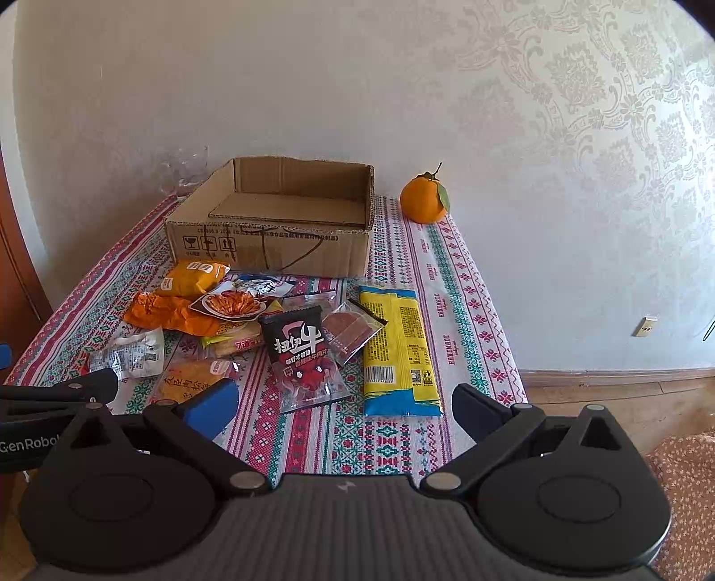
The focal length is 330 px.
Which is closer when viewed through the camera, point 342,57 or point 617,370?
point 342,57

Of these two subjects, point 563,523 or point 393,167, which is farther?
point 393,167

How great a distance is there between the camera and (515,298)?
76.0 centimetres

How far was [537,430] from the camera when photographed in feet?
0.24

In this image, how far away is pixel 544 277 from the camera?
2.350ft

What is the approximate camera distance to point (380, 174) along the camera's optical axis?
59.5 cm

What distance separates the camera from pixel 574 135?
49.3 centimetres

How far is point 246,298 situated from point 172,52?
0.53 m

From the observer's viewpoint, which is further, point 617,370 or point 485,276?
point 617,370

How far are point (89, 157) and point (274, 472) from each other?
31.33 inches

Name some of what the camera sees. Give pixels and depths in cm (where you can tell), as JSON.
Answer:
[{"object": "long yellow packet", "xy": [398, 353], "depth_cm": 30.2}, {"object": "wall socket", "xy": [646, 326]}, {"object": "black beef-snack pouch", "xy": [304, 353], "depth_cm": 27.3}]

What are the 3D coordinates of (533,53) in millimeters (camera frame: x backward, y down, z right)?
(-403, -467, 345)

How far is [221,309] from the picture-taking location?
0.31 meters

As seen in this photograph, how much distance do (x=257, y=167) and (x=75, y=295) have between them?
0.37 meters

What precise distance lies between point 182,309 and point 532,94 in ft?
2.20

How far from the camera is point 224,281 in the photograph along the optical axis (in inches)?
13.98

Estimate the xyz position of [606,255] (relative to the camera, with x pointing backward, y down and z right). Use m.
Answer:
(-0.658, -0.132, 0.673)

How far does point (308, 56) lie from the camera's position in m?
0.45
